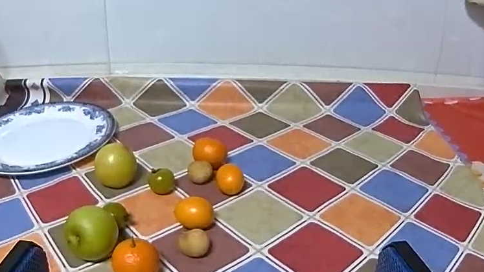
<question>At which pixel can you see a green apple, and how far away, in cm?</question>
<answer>[91, 233], 32.4 cm</answer>
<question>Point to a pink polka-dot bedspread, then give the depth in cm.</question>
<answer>not visible</answer>
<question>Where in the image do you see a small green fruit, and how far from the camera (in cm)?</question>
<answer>[161, 181], 42.9 cm</answer>
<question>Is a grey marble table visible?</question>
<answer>no</answer>
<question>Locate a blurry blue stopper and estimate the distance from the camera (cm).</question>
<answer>no blurry blue stopper in view</answer>
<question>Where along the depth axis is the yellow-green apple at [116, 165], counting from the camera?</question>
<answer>roughly 43.1 cm</answer>
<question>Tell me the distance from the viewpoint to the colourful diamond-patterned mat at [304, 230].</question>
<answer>roughly 38.2 cm</answer>
